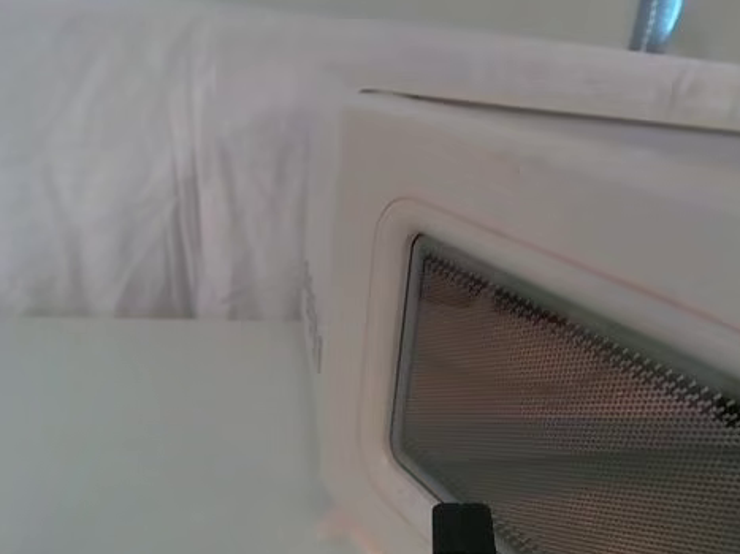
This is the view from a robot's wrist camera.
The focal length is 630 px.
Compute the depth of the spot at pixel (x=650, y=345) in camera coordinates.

approx. 0.198 m

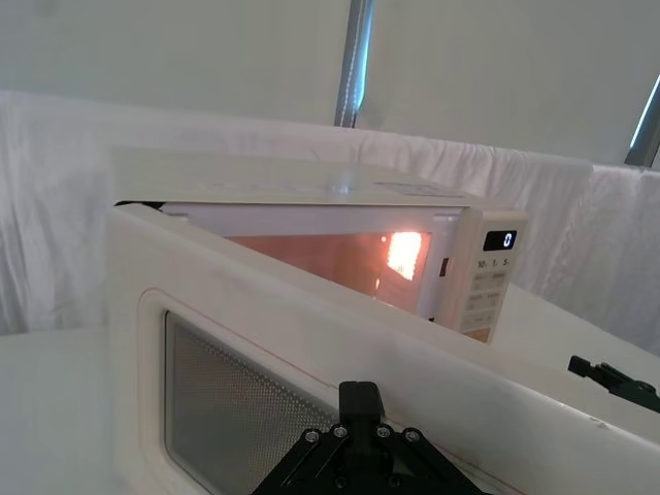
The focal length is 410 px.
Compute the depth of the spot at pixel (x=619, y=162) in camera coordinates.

approx. 1.466 m

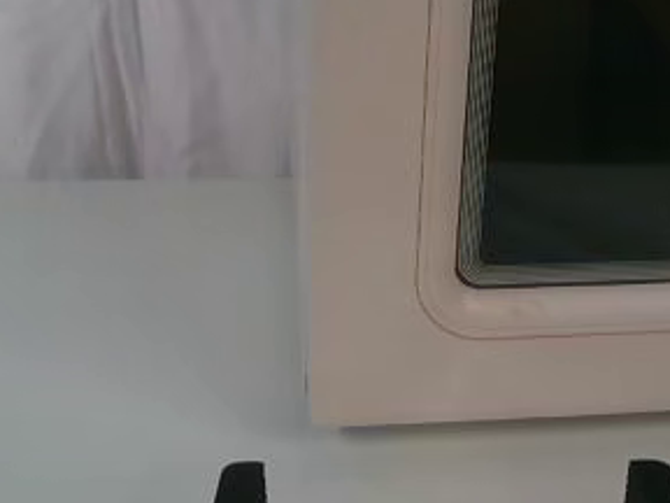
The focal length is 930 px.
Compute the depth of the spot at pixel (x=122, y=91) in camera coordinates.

approx. 0.664 m

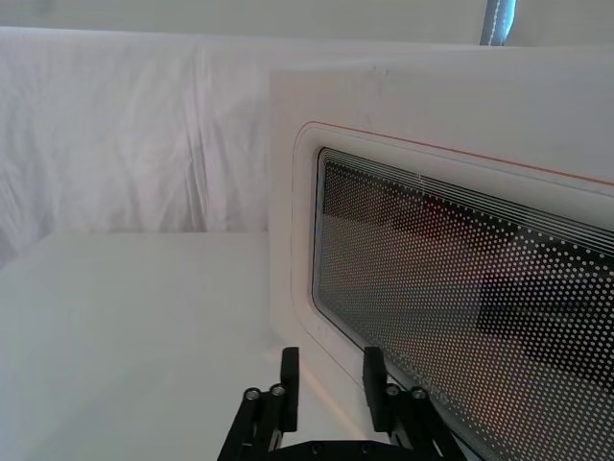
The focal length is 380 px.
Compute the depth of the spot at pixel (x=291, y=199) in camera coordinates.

approx. 0.287 m

